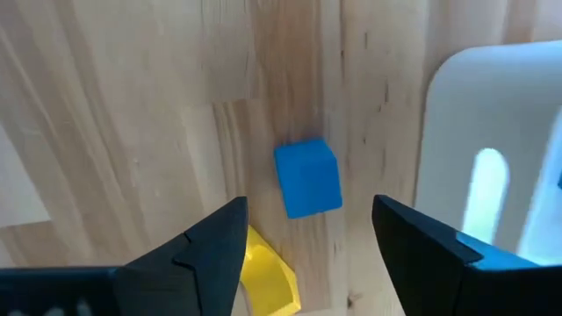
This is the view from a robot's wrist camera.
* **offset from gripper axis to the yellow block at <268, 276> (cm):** 2.1 left and 7.5 down
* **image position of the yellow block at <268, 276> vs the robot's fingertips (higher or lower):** lower
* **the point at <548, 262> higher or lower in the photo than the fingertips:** lower
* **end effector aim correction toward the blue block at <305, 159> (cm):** 0.0 left and 0.5 up
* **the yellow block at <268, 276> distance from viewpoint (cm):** 17.6
